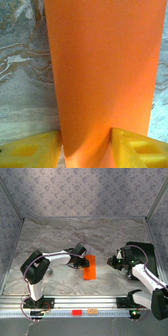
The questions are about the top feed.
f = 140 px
How big is the sideways gap from the hand to the orange strip at (x=104, y=70), and which way? I need it in meters.
Right: 0.012 m.
How far must the jaws travel forward to reach the level of the orange strip at (x=104, y=70)? I need it in meters.
0.009 m.
camera image wise should i go up or down to be aiming at the orange strip at (x=104, y=70)
Up.
